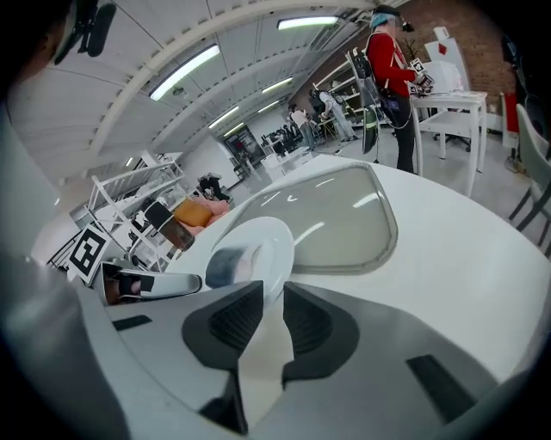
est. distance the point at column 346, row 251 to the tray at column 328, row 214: 0.08 m.
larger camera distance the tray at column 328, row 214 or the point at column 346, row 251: The tray at column 328, row 214.
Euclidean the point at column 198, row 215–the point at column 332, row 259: 2.04 m.
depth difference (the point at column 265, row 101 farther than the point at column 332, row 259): 3.93 m.
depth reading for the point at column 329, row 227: 0.18 m.
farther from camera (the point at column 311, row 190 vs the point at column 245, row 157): The point at column 245, row 157.
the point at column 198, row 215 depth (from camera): 1.79 m.
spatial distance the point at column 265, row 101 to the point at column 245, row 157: 2.43 m.
